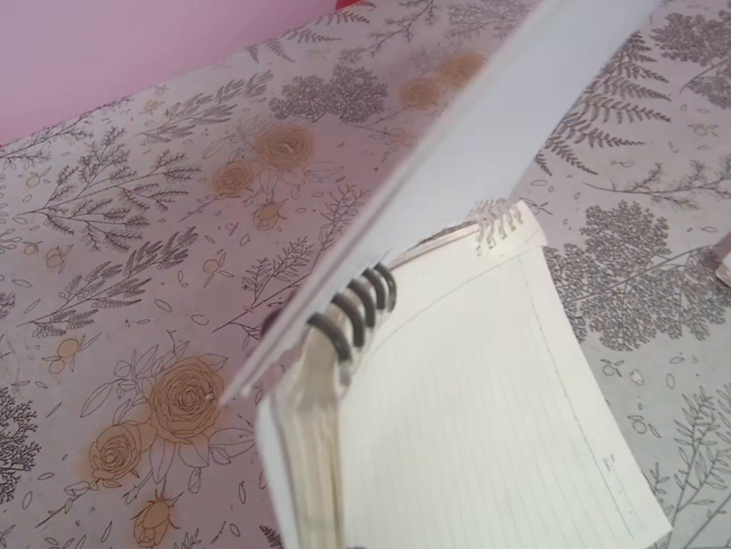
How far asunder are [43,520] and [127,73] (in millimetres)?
278

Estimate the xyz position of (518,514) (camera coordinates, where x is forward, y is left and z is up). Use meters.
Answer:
(0.171, -0.052, -0.078)

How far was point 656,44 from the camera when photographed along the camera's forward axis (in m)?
0.36

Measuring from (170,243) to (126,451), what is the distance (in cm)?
11.5

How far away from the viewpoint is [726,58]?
352 millimetres

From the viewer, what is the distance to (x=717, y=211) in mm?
295

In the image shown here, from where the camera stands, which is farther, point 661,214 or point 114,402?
point 661,214

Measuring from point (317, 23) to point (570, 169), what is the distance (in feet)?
0.72

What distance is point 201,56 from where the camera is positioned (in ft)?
1.23

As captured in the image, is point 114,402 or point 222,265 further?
point 222,265

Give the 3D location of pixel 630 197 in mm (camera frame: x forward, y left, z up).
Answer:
(300, -156, 42)

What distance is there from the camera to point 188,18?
35.3 centimetres

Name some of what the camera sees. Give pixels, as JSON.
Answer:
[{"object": "dark coil", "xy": [356, 303]}]

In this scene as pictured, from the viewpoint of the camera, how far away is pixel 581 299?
0.885 feet

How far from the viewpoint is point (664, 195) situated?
300 millimetres

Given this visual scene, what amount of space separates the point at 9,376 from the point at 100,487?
8.4 centimetres

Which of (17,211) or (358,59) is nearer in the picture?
(17,211)

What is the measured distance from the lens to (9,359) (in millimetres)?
261
